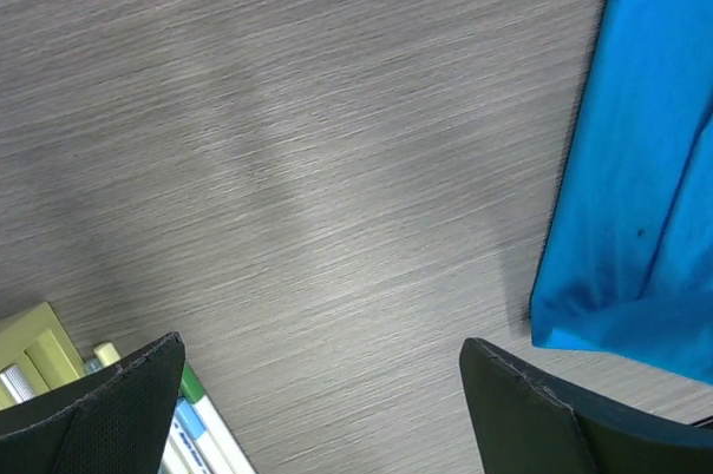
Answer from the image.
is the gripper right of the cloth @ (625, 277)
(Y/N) N
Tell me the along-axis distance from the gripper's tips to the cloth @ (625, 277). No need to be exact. Estimated 15 centimetres.
